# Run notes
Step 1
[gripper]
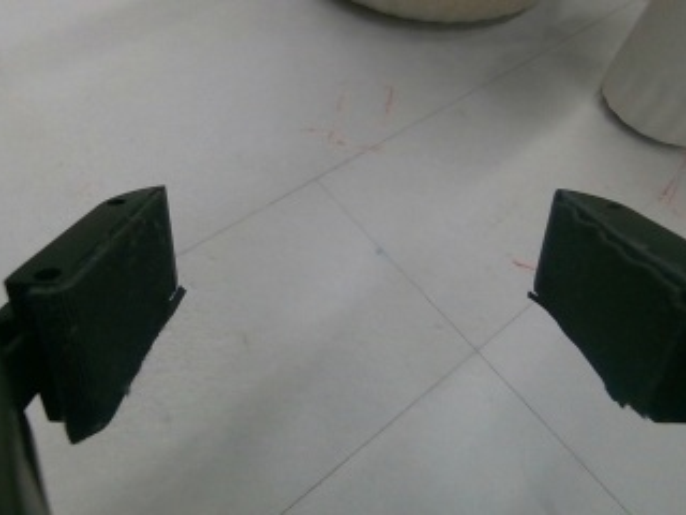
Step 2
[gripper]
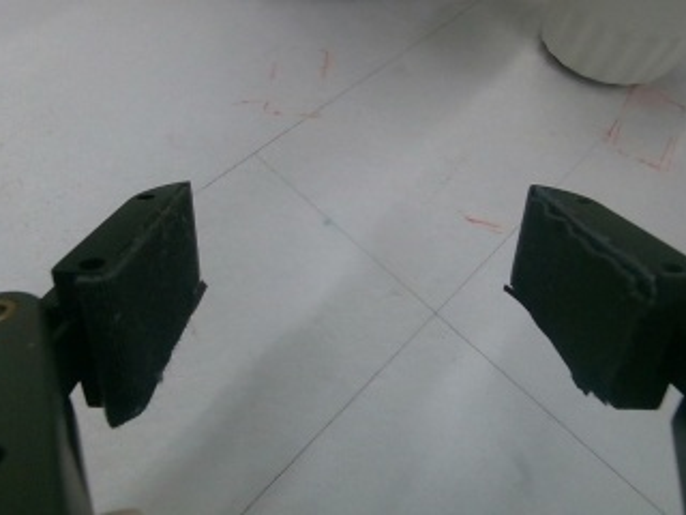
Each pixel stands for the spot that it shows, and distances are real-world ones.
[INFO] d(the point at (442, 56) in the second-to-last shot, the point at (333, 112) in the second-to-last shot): 7.1 cm
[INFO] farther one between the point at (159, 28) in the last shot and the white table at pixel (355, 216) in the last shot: The point at (159, 28) in the last shot
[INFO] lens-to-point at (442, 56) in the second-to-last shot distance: 24.0 cm
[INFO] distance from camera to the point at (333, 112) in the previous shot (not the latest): 21.6 cm
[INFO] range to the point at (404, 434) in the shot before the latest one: 14.4 cm
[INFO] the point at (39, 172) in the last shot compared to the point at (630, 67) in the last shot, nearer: The point at (39, 172) in the last shot
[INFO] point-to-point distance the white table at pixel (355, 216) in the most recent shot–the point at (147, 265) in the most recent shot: 10.2 cm
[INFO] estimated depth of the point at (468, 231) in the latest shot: 17.2 cm
